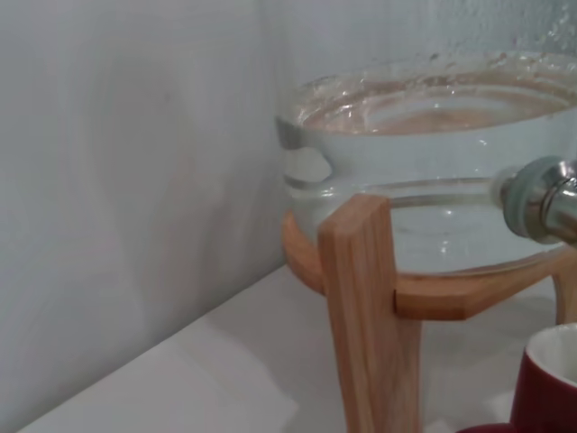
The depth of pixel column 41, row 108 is 314 millimetres.
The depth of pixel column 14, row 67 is 299 millimetres.
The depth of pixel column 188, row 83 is 382 millimetres.
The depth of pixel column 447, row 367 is 332 millimetres.
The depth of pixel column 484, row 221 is 221 millimetres.
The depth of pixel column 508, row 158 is 207 millimetres.
